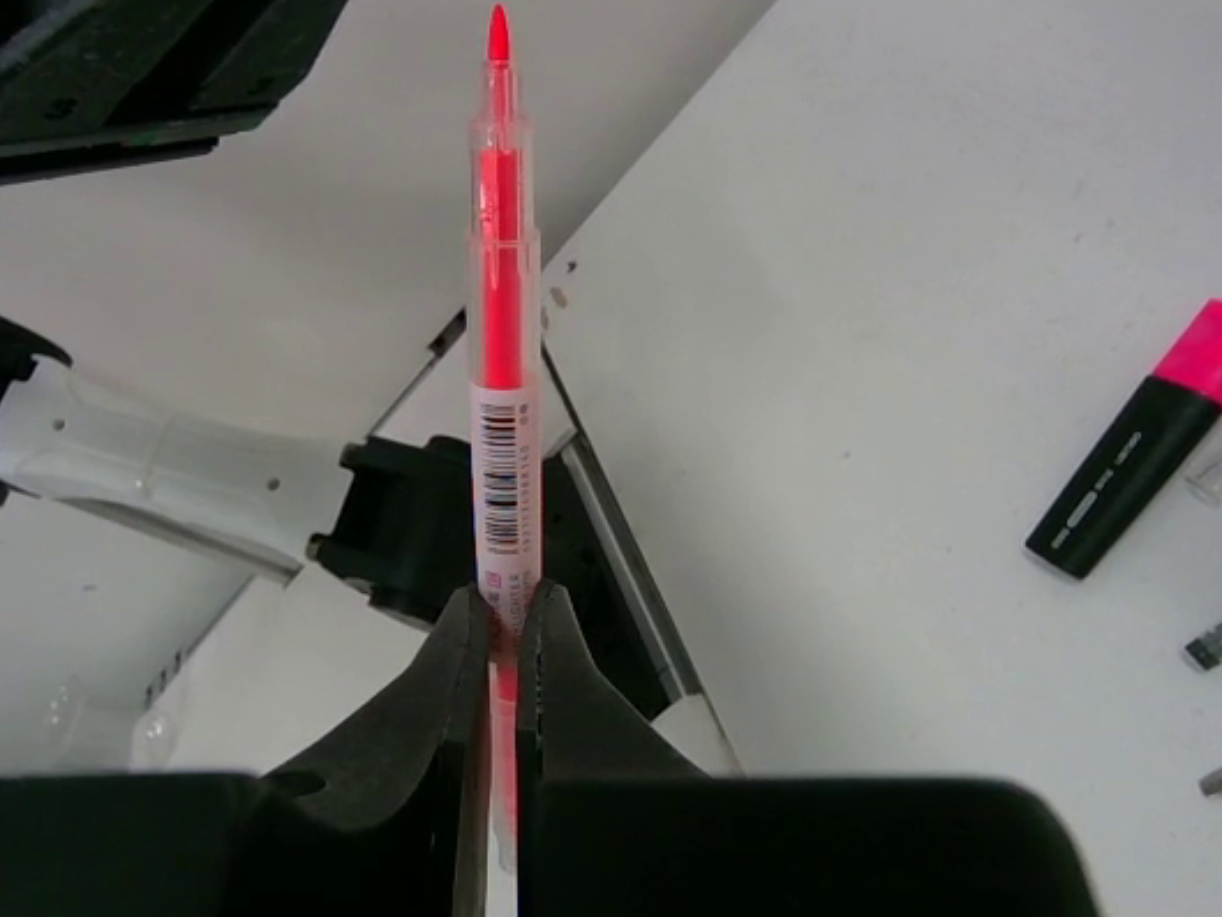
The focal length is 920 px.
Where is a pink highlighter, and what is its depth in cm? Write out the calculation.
Position in the image: (1216, 356)
Opposite edges: (1123, 410), (1184, 459)
Apparent size = sqrt((1184 - 1123)**2 + (459 - 410)**2) = 78 px
Physical size ~ 2.5 cm
Depth = focal length * physical size / apparent size = 920 * 2.5 / 78 = 29.5 cm
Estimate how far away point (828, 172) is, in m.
0.498
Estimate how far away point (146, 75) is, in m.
0.137
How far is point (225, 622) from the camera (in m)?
0.873
